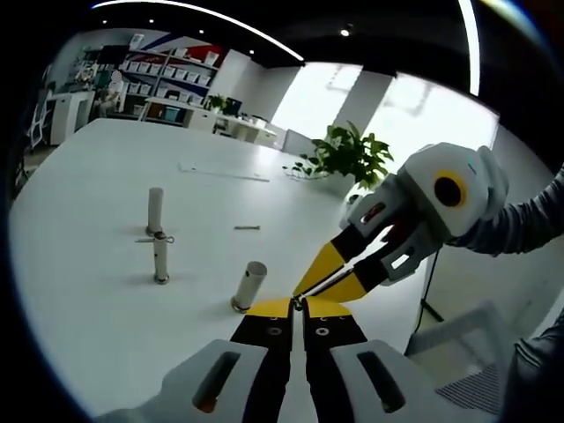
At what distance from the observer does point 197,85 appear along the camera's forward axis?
11.436ft

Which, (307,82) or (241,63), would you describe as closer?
(307,82)

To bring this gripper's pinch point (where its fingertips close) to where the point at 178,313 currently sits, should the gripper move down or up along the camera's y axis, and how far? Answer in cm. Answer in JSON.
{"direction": "down", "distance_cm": 3.8}

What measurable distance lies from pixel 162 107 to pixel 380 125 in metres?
4.445

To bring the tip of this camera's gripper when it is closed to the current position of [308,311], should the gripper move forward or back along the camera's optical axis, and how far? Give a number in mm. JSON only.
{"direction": "back", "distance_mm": 28}

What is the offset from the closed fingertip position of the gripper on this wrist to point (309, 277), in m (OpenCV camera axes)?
(0.008, -0.014, 0.016)

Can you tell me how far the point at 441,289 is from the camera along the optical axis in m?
1.712

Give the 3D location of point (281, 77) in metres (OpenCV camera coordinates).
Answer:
(-0.345, -3.991, 4.270)

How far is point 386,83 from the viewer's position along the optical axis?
2.254m

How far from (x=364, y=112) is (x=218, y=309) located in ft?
10.637

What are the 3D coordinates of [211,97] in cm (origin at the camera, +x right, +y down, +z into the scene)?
(-148.6, -216.2, 265.8)

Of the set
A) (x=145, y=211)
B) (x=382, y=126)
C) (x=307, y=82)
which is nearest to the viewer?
(x=145, y=211)

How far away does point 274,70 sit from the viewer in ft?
14.698

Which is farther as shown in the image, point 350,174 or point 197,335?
point 350,174

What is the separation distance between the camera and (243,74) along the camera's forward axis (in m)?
4.319

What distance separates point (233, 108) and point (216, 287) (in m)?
4.103

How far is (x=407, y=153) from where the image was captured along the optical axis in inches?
87.81

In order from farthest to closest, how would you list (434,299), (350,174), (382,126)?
(382,126)
(434,299)
(350,174)

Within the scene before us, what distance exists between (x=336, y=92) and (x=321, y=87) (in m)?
0.490

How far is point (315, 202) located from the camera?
25.80 inches

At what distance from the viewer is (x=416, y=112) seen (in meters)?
2.064

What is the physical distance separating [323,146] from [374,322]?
0.753 m

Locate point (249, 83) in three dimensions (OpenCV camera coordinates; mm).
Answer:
(-1370, -4162, 4653)

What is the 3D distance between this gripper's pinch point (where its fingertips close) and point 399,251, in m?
0.089

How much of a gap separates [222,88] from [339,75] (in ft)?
10.745

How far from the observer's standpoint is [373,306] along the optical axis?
0.936 ft

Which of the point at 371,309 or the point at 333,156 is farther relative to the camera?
the point at 333,156
